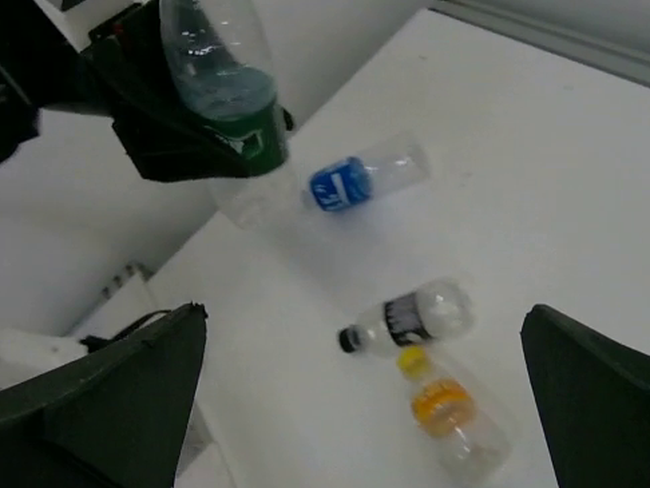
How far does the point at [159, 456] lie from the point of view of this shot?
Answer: 12.0 cm
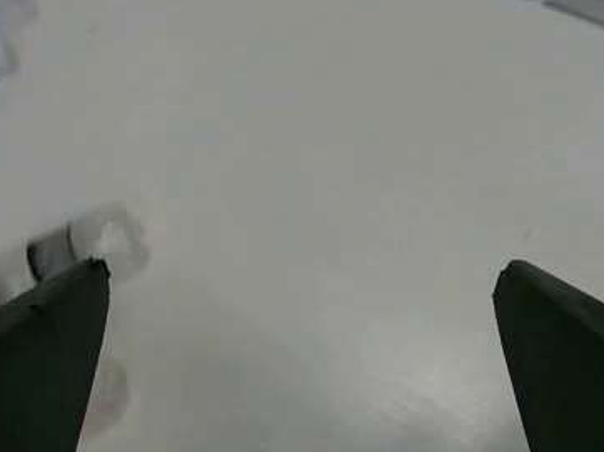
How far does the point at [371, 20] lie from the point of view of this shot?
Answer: 62.7 cm
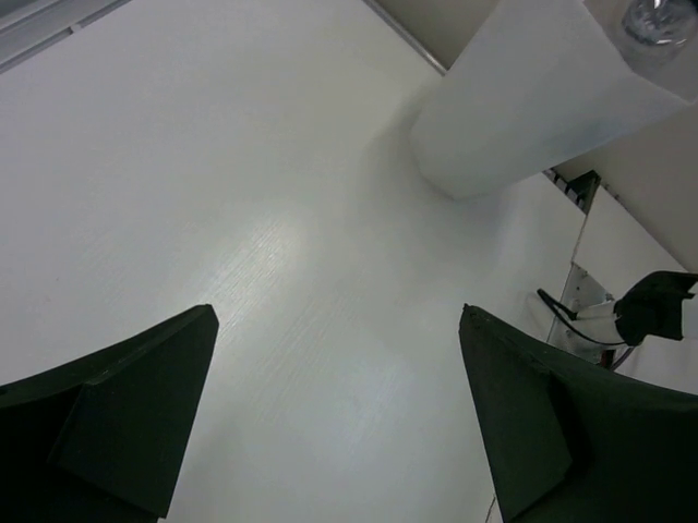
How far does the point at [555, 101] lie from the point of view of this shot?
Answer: 41.4 cm
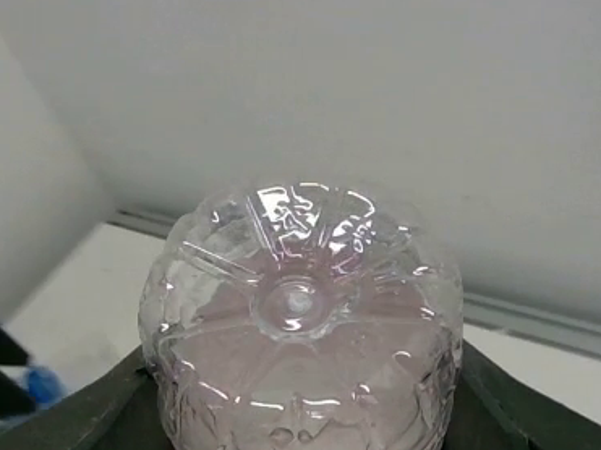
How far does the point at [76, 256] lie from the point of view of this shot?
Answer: 112.0 cm
